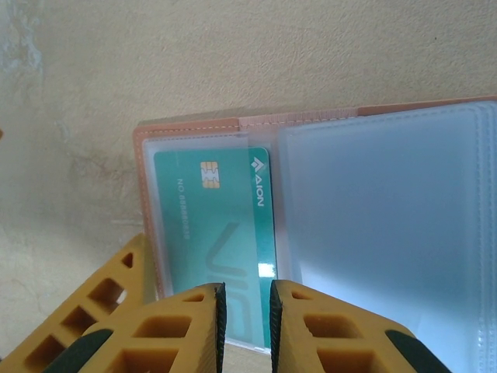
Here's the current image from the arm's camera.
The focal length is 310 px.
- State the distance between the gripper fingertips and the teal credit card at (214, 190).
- 4.5 cm.
